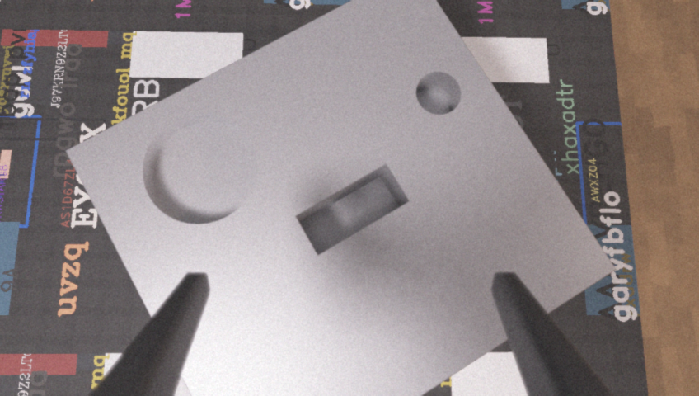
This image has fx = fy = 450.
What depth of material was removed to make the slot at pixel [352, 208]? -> 3 cm.
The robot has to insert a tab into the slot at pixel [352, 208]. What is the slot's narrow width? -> 2 cm.
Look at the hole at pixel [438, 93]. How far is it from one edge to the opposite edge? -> 2 cm.
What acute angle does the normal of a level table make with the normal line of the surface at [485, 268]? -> 0°.
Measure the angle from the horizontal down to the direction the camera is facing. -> 81°.
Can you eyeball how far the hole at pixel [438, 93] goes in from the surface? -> 2 cm.
